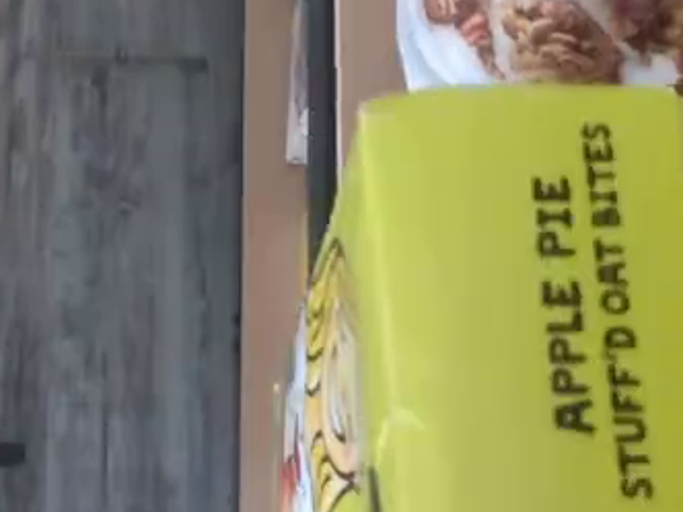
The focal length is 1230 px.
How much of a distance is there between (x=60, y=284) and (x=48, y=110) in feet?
0.526

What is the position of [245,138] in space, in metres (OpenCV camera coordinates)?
(-0.078, -0.096, 1.013)

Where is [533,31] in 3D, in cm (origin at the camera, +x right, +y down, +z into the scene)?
(4.0, -4.7, 26.4)

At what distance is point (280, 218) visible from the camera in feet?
3.267

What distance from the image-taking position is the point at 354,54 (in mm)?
319

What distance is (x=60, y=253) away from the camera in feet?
3.406

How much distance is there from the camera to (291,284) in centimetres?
98.1

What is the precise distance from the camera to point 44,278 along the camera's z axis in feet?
3.378

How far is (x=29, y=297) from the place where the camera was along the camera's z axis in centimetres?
102.4

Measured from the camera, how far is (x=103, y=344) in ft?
3.344

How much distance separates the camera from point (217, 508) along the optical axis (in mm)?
990

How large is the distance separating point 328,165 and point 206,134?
2.530 feet

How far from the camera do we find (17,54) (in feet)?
3.570

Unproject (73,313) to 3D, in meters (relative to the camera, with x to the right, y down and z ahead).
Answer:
(-0.225, 0.048, 1.024)
